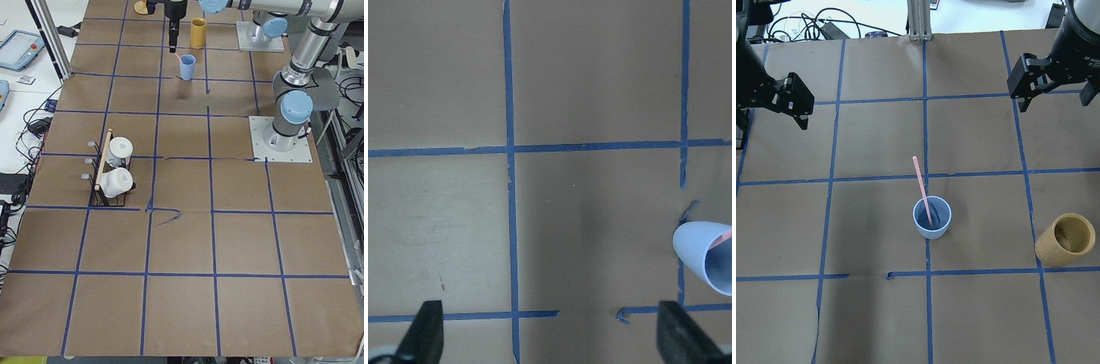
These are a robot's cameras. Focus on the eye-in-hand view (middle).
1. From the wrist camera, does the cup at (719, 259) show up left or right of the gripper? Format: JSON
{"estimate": "right"}
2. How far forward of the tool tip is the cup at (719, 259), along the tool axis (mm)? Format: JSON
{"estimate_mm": 303}
